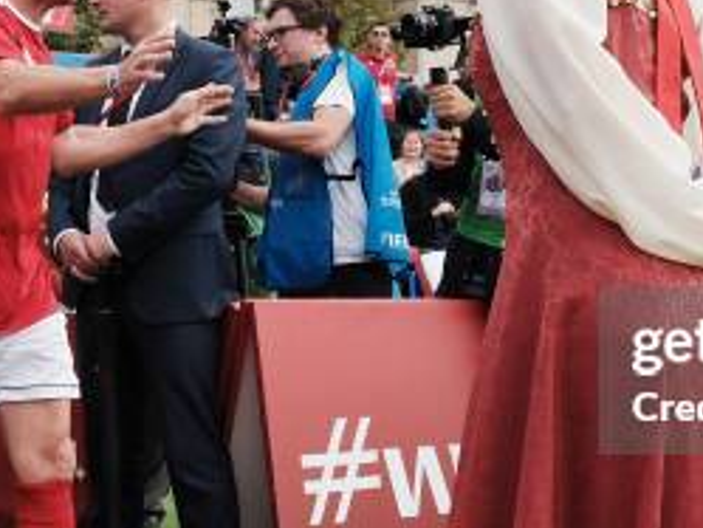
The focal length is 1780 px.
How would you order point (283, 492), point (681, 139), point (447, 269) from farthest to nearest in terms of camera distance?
1. point (447, 269)
2. point (283, 492)
3. point (681, 139)

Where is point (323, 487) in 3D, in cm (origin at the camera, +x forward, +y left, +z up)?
(601, 9, -75)

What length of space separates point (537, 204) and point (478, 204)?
3.42 meters

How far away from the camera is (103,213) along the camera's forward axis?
6.20 metres

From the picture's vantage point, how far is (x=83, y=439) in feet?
22.0

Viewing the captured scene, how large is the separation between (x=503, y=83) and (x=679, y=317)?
1.85ft

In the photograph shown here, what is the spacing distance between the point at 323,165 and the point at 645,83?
3948mm

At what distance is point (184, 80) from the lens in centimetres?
610

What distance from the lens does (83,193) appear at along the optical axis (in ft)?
21.4

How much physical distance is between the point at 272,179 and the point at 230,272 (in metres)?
1.51

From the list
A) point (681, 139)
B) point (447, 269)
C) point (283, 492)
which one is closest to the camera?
point (681, 139)

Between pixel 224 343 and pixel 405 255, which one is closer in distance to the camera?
pixel 224 343

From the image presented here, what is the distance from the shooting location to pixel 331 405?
607 cm

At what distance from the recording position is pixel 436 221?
34.9 ft

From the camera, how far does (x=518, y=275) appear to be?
3497 millimetres

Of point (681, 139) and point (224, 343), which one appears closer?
point (681, 139)

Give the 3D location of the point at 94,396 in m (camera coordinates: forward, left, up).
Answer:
(6.28, 0.89, -0.46)

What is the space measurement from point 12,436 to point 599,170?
7.07 ft

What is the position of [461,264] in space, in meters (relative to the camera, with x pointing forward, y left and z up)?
(6.91, -0.43, 0.00)

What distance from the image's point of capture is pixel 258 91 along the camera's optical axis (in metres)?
10.7

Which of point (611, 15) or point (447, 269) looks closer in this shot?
point (611, 15)

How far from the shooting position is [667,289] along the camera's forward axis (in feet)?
11.1

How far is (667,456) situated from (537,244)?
0.48 meters
